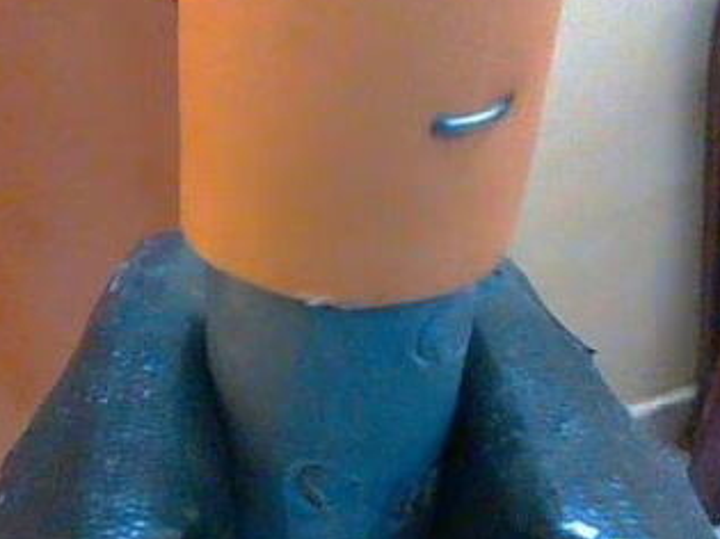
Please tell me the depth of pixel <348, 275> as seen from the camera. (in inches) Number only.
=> 2.4
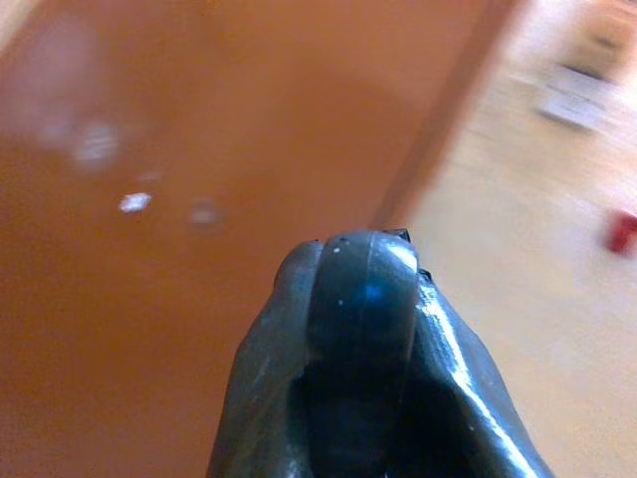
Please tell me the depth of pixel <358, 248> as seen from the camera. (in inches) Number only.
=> 2.5
